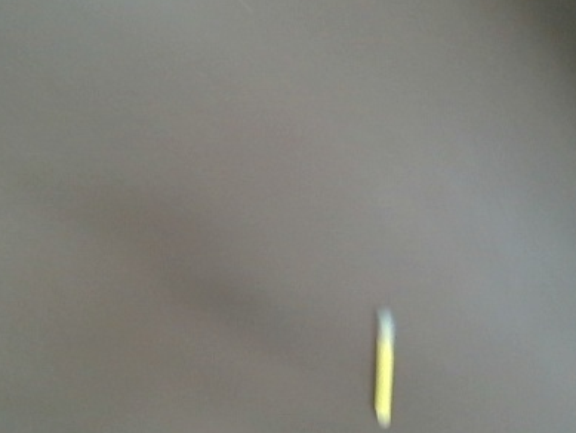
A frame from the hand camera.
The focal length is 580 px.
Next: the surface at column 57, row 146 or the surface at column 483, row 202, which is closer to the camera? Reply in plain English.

Between the surface at column 57, row 146 and the surface at column 483, row 202, the lens is nearest to the surface at column 57, row 146.

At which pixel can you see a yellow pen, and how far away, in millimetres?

column 384, row 374, 644 millimetres

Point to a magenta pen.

I can't tell, because I don't see any magenta pen.

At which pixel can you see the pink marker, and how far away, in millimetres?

I'd need a view that shows the pink marker, and this one doesn't.

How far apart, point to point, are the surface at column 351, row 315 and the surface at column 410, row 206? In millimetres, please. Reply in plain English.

The Euclidean distance from the surface at column 351, row 315 to the surface at column 410, row 206 measures 131 millimetres.

